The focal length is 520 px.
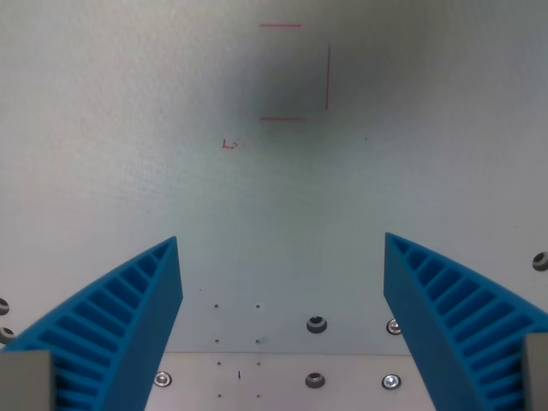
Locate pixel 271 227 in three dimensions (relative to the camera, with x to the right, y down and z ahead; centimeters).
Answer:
(-0.5, 1.3, 40.5)

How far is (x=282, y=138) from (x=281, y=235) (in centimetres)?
8.2

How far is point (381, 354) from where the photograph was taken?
1.524 feet

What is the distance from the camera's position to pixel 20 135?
1.211 feet

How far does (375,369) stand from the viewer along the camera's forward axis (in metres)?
0.468

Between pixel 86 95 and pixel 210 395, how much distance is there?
0.283 meters

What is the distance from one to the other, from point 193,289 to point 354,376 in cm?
16.7

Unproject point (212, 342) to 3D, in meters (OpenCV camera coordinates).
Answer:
(-0.057, 0.117, 0.460)

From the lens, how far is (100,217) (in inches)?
15.80

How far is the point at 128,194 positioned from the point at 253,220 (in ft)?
0.316

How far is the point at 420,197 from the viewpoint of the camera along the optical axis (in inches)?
15.47

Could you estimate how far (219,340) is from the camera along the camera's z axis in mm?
460

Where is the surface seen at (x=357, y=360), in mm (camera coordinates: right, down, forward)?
(72, 135, 467)

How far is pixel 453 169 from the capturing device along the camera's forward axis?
382 millimetres

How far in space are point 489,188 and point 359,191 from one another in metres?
0.097

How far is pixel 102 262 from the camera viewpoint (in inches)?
16.54

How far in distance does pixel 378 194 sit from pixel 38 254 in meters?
0.273

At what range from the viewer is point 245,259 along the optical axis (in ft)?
1.379
